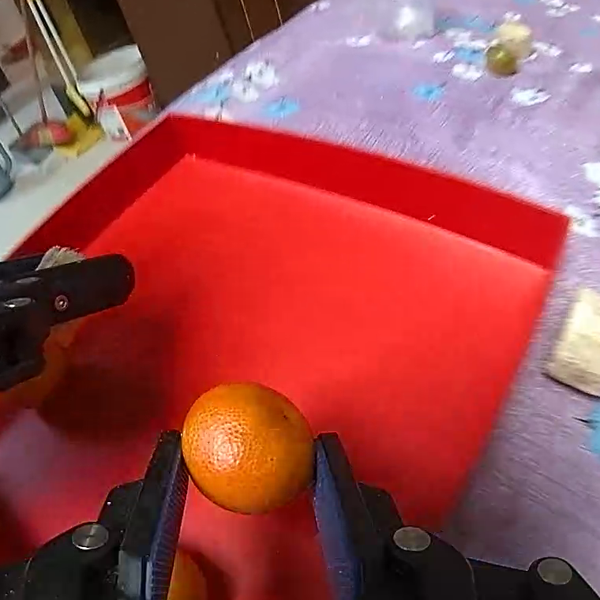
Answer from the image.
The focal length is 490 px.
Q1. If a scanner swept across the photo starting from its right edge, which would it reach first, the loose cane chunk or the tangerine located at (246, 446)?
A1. the loose cane chunk

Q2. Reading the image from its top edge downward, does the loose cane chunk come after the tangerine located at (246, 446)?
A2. no

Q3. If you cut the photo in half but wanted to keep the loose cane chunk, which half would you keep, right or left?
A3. right

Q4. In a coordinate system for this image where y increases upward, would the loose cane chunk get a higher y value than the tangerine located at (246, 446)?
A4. yes

